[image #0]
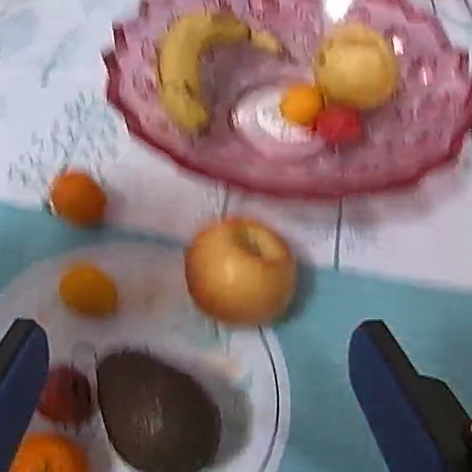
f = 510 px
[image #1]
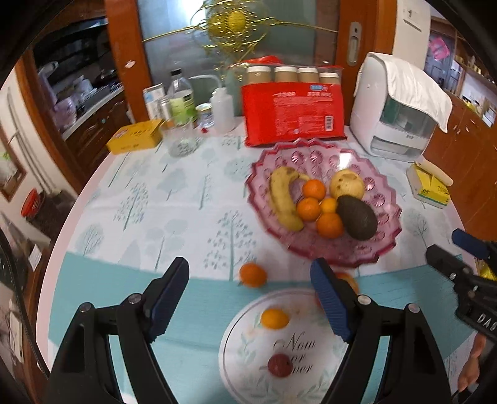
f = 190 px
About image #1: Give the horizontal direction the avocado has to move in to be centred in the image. left
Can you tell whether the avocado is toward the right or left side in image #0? left
